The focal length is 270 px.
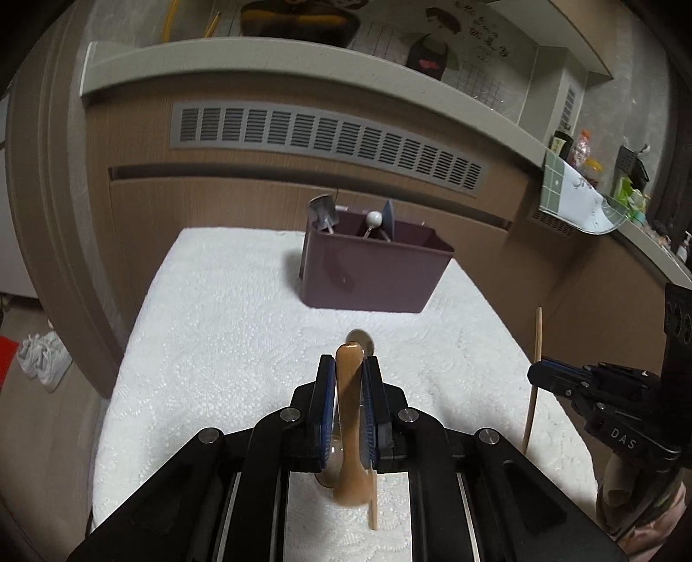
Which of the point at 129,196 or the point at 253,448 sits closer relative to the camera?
the point at 253,448

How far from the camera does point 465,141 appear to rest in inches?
15.96

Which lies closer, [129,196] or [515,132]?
[129,196]

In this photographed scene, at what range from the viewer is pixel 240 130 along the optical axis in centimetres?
33.1

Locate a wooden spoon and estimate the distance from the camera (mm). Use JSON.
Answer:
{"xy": [348, 415], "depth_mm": 117}

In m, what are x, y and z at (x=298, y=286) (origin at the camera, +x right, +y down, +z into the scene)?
(-0.065, -0.007, 0.353)

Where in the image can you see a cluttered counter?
(606, 195)

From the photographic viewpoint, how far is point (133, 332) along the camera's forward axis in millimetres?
221

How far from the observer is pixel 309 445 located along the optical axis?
0.231 ft

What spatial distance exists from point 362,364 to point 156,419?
195mm

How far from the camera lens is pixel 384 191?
1.510 ft

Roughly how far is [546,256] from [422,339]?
630 mm

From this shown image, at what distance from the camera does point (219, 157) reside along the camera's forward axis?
350 mm

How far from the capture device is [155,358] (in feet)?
0.688

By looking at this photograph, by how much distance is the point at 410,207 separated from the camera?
0.482 metres

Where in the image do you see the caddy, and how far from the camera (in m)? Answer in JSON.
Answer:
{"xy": [372, 273], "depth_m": 0.309}

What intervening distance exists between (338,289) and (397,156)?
266 millimetres

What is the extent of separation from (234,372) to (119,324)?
0.528m

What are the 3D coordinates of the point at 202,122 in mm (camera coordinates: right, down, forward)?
(-225, -262, 305)

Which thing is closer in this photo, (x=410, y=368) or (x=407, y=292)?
(x=410, y=368)

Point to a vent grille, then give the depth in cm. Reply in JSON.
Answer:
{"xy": [325, 134], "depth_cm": 36.5}
